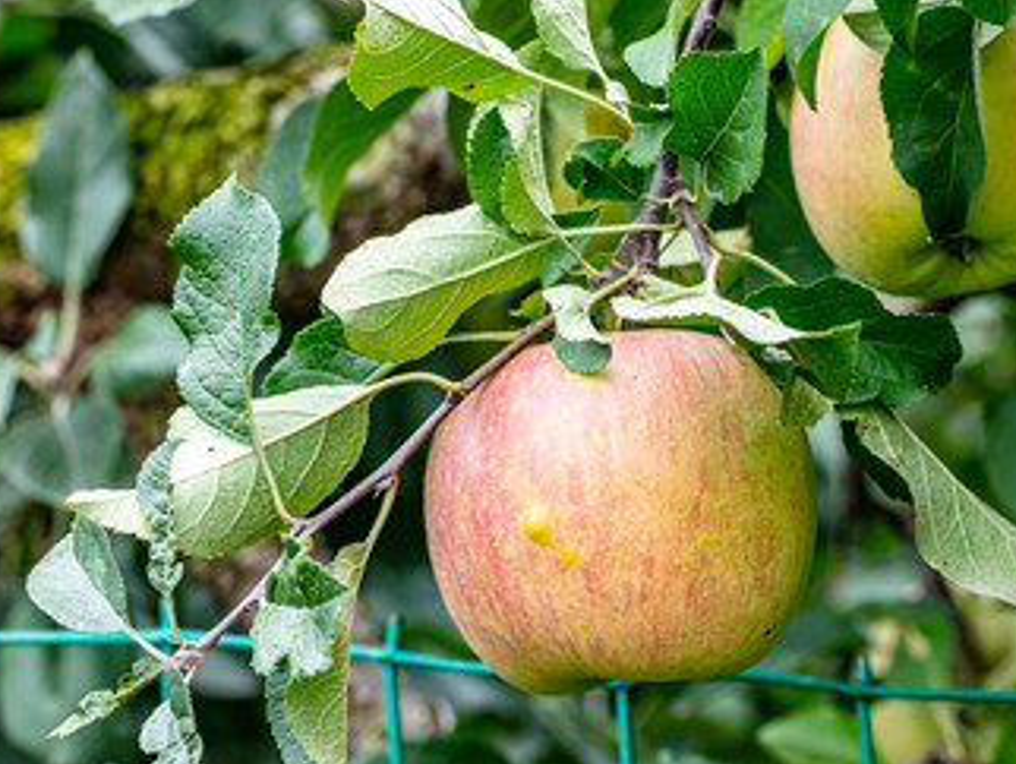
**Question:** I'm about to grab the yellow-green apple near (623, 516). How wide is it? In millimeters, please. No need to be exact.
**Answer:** 78

